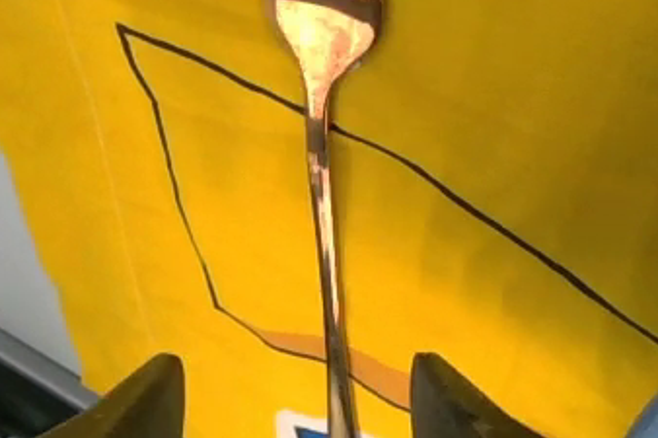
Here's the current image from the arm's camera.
From the wrist camera view, how far is the copper-coloured fork at (x=318, y=174) from the fingertips, in cm? Roughly is fine. Digits only.
4
